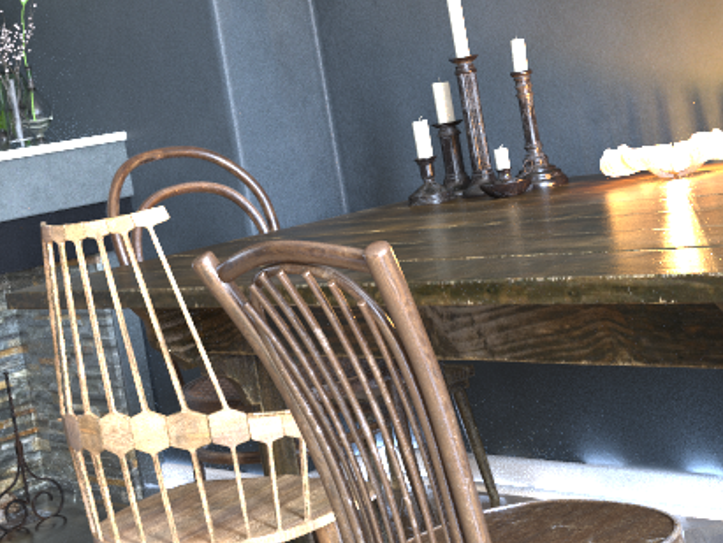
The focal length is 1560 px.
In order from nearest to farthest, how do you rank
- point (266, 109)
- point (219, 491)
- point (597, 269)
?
point (597, 269), point (219, 491), point (266, 109)

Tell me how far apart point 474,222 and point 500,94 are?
0.98 metres

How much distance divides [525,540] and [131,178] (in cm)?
241

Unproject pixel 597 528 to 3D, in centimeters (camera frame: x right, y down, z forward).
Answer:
(28, 30, 190)

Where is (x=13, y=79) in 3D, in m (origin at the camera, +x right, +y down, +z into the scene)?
(-0.92, -0.51, 4.09)

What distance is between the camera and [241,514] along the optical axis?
2.34 metres

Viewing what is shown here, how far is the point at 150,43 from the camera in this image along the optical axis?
391 cm

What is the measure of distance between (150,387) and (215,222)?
1.92ft

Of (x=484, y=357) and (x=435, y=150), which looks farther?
(x=435, y=150)

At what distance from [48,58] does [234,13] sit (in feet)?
2.69

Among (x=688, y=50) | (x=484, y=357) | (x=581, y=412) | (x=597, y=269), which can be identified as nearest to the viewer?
(x=597, y=269)

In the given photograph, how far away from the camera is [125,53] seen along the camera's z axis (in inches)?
158

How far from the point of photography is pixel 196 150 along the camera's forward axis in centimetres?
329

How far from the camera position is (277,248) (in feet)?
5.38

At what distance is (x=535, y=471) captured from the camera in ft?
11.7

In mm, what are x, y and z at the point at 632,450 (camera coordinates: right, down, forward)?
(577, 379, 3368)

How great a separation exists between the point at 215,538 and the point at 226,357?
1.87 ft

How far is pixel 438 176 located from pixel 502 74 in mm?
333

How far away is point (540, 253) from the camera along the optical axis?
194cm

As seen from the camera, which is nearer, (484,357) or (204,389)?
(484,357)

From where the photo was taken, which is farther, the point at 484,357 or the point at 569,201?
the point at 569,201

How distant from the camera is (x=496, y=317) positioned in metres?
2.15

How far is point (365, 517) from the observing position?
5.90 ft
